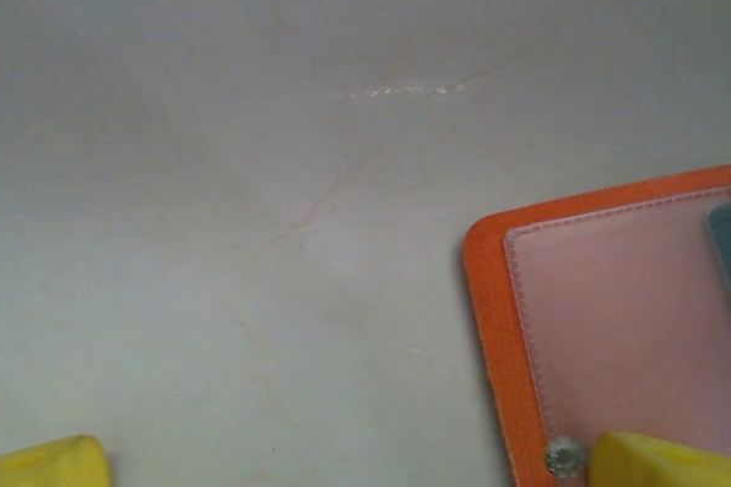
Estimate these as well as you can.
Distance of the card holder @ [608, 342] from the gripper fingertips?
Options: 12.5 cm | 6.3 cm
6.3 cm
